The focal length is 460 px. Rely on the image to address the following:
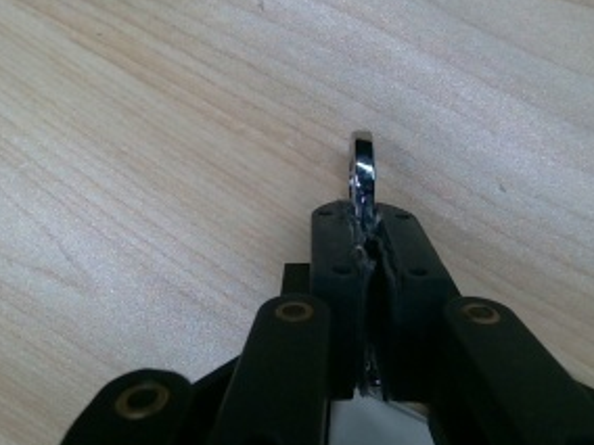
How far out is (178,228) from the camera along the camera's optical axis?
0.11m

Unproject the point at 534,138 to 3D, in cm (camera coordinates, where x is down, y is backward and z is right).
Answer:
(-2.0, -10.7, 5.8)

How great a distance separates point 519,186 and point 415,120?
30 millimetres

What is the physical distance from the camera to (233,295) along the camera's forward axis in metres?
0.11

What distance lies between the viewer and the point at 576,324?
0.11 metres

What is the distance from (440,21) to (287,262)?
0.228 feet

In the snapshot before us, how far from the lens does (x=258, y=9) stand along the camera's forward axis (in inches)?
4.40

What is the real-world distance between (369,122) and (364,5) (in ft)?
0.09

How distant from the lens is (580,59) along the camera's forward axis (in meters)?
0.11

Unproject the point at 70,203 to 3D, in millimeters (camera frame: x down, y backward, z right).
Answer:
(-5, -114, -55)

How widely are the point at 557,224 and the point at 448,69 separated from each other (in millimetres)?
46

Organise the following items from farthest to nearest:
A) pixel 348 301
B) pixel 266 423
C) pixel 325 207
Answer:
1. pixel 325 207
2. pixel 348 301
3. pixel 266 423

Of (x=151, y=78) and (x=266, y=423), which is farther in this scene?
(x=151, y=78)

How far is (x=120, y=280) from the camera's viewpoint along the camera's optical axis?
0.11 m

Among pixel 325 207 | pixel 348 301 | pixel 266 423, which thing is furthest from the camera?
pixel 325 207

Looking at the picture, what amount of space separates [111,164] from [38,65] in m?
0.03

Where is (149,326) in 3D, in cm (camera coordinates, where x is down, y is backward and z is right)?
(2.6, -11.3, -3.6)

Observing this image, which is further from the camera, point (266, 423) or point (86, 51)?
point (86, 51)

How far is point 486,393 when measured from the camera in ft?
0.18

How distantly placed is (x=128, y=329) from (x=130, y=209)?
29 mm

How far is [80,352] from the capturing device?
114 millimetres

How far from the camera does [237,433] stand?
0.166 feet

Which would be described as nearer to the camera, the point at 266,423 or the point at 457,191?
the point at 266,423
